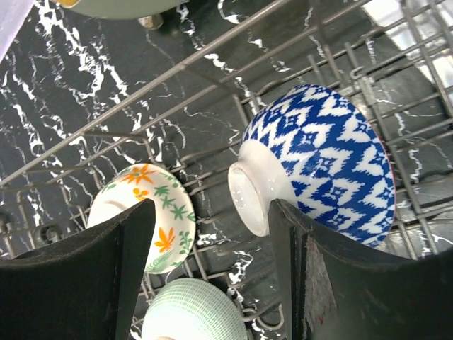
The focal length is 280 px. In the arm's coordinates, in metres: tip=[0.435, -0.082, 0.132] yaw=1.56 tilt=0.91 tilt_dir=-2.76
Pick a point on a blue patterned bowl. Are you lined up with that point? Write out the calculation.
Blue patterned bowl: at (312, 152)
Where the gripper would land if lowered straight down: (231, 197)
Error right in the image ≈ 0.050 m
Error up in the image ≈ 0.028 m
Image right, in the arm's axes = (cos(yaw), sin(yaw)) = (cos(1.56), sin(1.56)) = (0.011, 1.000)
Image up, in the arm's axes = (-sin(yaw), cos(yaw)) = (-1.000, 0.011)
Move = error right × image right + error up × image up = 0.050 × (0.011, 1.000) + 0.028 × (-1.000, 0.011) = (-0.027, 0.050) m
New position = tip + move = (0.435, -0.082) + (-0.027, 0.050) = (0.408, -0.032) m
Length of the move = √((-0.027)² + 0.050²) = 0.057 m
Lined up (within 0.02 m)? 0.057 ≥ 0.02, so no
